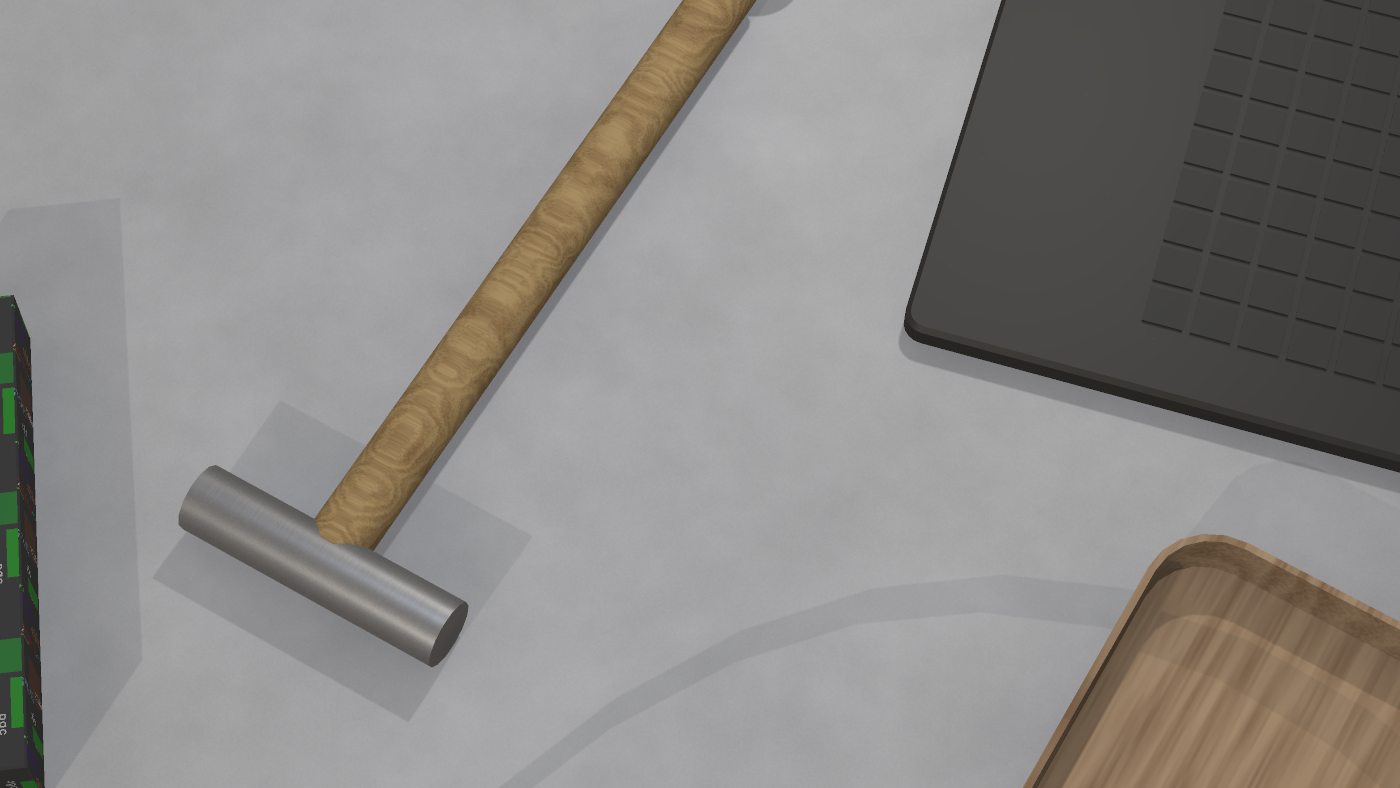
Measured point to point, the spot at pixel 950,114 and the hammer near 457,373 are 9.4in apart.
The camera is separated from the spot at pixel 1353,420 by 44.2in.
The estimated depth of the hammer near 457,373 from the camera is 43.7in.
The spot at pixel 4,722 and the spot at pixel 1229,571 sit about 17.7in from each other.
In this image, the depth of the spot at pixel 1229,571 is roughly 43.3in.
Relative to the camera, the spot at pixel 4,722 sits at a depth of 40.5in.
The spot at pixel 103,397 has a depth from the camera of 44.5in.
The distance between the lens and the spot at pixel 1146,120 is 46.6in.
